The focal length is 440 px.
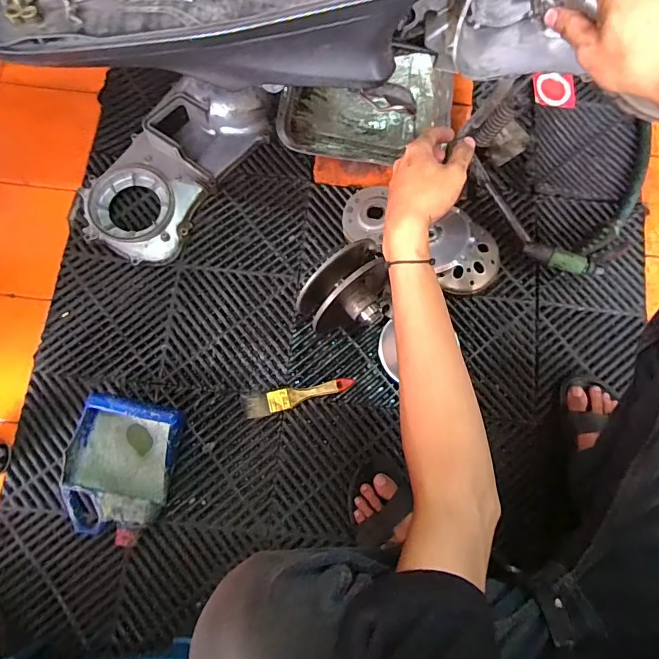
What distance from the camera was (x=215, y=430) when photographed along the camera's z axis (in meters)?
0.69

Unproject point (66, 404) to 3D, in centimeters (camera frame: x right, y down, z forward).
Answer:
(-40.8, 11.7, 67.7)

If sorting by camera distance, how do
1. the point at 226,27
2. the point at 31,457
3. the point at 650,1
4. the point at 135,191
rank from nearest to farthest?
the point at 650,1, the point at 226,27, the point at 31,457, the point at 135,191

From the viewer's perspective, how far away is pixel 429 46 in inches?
22.01

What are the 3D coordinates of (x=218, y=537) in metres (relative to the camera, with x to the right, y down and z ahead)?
(-0.167, 0.311, 0.653)

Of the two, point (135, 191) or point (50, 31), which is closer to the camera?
point (50, 31)

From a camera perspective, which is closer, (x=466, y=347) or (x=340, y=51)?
(x=340, y=51)

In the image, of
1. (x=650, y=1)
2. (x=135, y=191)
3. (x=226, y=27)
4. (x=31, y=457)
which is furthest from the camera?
(x=135, y=191)

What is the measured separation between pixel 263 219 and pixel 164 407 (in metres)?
0.35

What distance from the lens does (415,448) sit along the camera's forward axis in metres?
0.38

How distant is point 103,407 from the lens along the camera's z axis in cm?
62.1

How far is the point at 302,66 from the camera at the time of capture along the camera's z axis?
19.99 inches

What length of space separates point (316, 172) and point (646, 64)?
0.53 meters

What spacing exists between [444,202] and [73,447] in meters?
0.61

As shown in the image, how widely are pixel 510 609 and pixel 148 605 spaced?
1.663 feet

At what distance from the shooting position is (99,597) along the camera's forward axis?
643 mm

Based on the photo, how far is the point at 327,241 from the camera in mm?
751

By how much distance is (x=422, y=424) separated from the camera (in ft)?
1.25

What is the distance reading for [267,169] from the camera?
2.545 feet

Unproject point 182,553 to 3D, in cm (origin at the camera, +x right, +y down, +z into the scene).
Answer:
(-21.9, 33.4, 64.8)

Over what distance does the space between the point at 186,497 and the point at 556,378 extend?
616 mm

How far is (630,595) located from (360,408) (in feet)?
1.28

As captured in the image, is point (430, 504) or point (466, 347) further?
point (466, 347)
